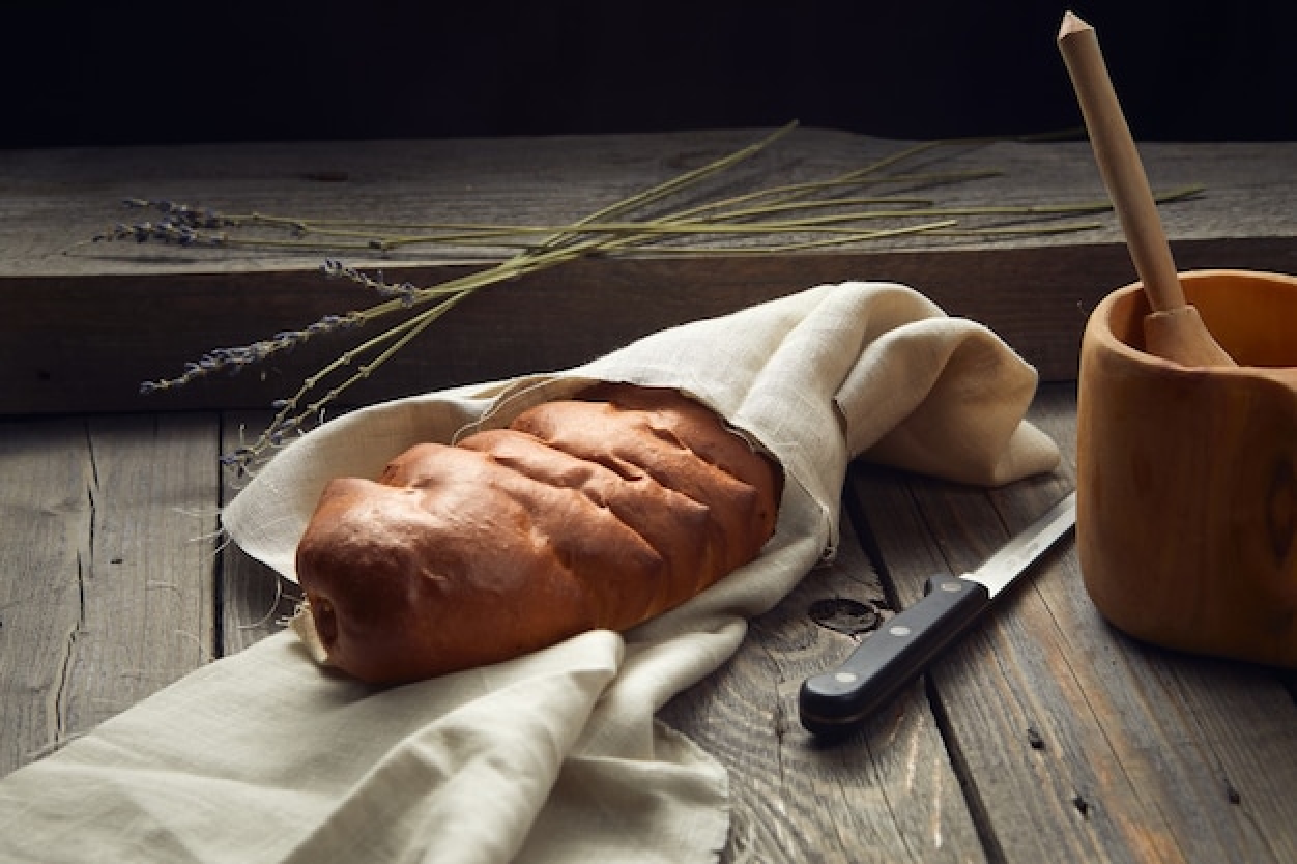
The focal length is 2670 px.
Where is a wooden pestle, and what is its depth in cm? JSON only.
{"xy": [1134, 208], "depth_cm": 114.8}
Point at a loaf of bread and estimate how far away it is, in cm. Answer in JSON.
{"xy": [533, 535], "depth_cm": 116.3}
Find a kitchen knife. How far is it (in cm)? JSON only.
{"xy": [923, 630], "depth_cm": 116.2}
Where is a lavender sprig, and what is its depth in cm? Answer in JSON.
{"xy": [251, 353], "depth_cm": 138.7}
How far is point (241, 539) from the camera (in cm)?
127.3
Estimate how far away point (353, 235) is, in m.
1.490
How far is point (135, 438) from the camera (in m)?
1.436
